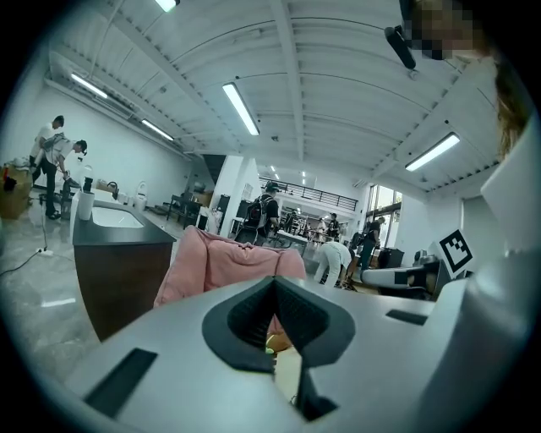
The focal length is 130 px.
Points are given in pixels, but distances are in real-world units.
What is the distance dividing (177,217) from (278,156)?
11.929ft

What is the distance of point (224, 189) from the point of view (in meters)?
3.736

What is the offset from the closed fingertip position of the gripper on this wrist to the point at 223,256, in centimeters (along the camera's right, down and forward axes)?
(-22.0, 13.3, 43.3)

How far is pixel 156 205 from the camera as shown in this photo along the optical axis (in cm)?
366.1

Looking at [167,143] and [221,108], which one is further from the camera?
[167,143]

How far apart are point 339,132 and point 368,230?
3.127m

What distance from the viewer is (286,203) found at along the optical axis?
436.2cm

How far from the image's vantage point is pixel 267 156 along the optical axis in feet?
10.893

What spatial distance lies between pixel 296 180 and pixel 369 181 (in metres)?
2.277

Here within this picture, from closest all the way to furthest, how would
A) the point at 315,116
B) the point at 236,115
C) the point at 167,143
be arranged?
the point at 315,116
the point at 236,115
the point at 167,143

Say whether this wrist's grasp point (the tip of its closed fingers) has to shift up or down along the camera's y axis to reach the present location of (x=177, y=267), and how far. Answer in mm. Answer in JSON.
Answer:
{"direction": "down", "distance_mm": 135}

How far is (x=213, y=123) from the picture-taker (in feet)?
8.696

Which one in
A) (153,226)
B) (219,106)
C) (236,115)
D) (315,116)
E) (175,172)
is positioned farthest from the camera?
(175,172)

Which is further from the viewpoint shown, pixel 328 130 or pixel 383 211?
pixel 383 211

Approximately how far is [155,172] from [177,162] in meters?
0.993

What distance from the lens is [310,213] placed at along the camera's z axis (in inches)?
167.93

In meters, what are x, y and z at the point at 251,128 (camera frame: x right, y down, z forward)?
(-0.366, -1.677, 2.169)

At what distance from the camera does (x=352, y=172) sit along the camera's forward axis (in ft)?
9.237

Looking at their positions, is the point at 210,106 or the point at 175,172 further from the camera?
the point at 175,172

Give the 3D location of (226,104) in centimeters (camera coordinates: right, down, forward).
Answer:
(-87.3, -219.6, 196.3)

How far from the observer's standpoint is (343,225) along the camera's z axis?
14.374 ft

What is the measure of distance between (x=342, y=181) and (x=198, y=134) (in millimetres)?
4979

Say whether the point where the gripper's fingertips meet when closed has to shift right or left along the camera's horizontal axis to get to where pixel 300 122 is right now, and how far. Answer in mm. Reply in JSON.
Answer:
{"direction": "right", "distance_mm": 513}

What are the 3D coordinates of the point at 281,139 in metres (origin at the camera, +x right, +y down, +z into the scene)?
(0.275, -1.822, 2.790)

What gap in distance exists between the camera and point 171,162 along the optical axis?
389.8cm

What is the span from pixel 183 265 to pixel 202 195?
152.69 inches

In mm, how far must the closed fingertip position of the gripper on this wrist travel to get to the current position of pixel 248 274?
520
